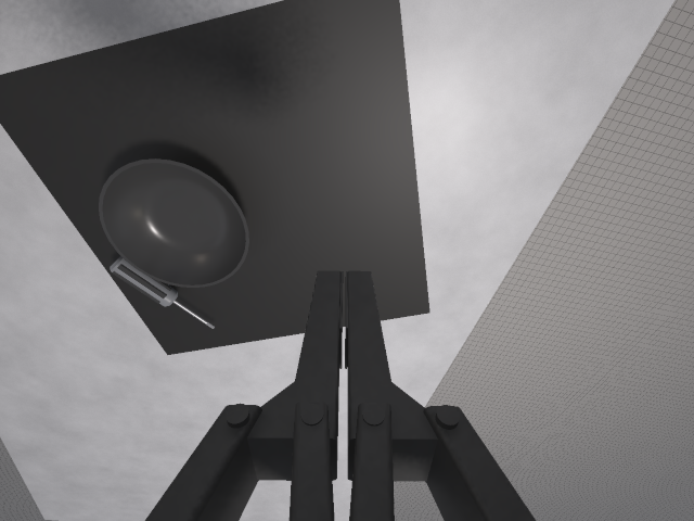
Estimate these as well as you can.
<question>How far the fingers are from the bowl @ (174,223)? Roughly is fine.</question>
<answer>10 inches</answer>
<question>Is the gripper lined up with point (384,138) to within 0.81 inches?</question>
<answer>no</answer>
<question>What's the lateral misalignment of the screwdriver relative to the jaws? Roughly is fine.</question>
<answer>left 8 inches</answer>
